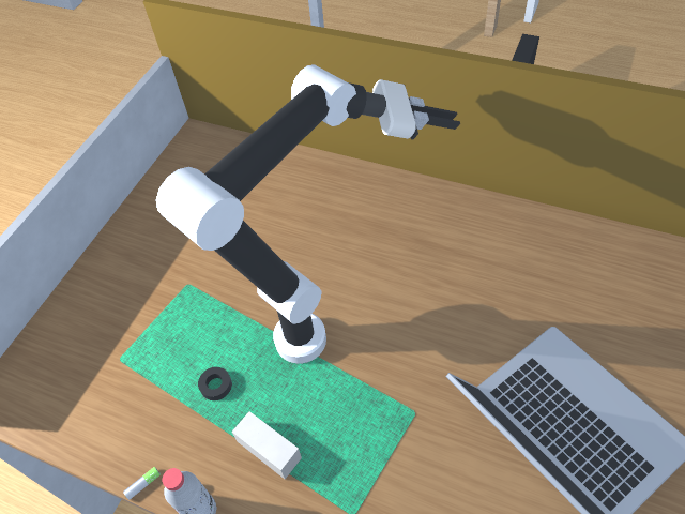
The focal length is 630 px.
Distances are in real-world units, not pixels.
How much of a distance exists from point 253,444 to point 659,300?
2.735 feet

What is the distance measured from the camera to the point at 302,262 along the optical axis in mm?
1371

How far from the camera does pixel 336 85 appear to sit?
1.055 meters

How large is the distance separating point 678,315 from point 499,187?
44.7 cm

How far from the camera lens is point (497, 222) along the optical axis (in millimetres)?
1403

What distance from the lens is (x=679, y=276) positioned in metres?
1.290

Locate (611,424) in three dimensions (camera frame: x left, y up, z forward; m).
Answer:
(-0.466, -0.290, 1.107)

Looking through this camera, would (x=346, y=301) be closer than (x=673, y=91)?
No

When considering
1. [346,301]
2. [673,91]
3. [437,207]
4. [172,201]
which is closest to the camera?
[172,201]

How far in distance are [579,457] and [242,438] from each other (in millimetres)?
574

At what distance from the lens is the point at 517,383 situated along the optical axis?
1.160 m

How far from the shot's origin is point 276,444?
1.080 meters

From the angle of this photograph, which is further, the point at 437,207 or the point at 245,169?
the point at 437,207

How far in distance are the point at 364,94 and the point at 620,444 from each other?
29.23 inches

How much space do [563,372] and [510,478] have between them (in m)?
0.225

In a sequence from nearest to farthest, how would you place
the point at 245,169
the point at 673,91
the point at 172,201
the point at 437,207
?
1. the point at 172,201
2. the point at 245,169
3. the point at 673,91
4. the point at 437,207

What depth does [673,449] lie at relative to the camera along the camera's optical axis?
1075 millimetres

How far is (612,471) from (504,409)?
0.637ft

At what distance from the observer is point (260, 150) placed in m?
0.892

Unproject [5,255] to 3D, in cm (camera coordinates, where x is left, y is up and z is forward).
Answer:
(66.1, 0.3, 121.7)

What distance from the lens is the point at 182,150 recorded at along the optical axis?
160.9cm

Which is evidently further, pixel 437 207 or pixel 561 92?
pixel 437 207

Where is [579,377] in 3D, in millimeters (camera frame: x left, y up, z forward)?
(-431, -219, 1162)
